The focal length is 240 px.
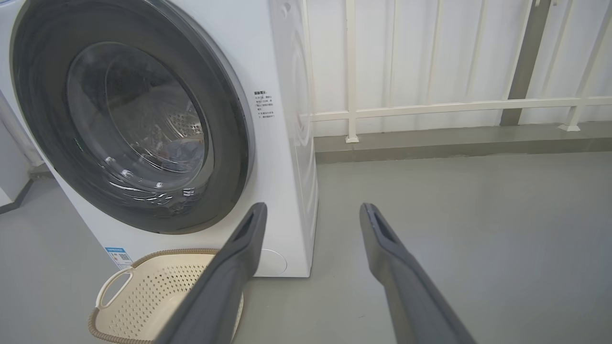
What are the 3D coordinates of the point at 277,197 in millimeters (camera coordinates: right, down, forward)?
(-62, 50, 488)

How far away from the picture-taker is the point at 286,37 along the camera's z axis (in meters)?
0.44

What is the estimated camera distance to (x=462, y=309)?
1.622 ft

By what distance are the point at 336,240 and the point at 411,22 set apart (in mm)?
1029

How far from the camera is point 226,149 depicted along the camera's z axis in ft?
1.34

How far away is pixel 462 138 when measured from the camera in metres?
1.17

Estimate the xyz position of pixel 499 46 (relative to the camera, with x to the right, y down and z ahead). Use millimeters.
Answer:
(897, -596, 1049)

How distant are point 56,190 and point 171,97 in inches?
48.61

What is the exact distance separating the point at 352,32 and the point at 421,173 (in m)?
0.70

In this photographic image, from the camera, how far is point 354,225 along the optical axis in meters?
0.77

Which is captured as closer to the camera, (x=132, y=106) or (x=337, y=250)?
(x=132, y=106)

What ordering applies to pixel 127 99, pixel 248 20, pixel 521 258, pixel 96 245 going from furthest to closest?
1. pixel 96 245
2. pixel 521 258
3. pixel 127 99
4. pixel 248 20

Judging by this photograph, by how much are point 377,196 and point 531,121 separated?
40.37 inches

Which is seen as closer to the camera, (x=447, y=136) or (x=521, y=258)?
(x=521, y=258)

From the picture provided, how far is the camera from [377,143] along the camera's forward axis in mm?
1213

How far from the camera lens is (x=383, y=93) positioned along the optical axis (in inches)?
47.31

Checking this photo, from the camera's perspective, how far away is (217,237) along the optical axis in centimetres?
55.6

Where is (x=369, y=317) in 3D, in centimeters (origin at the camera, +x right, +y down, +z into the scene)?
(13.6, 31.3, 50.5)

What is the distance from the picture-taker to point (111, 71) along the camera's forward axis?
43.5cm

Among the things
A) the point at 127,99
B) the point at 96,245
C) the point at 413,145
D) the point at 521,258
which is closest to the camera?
the point at 127,99

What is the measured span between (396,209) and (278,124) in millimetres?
597

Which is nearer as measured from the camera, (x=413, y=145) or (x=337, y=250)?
(x=337, y=250)

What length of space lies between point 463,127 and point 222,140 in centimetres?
134.0
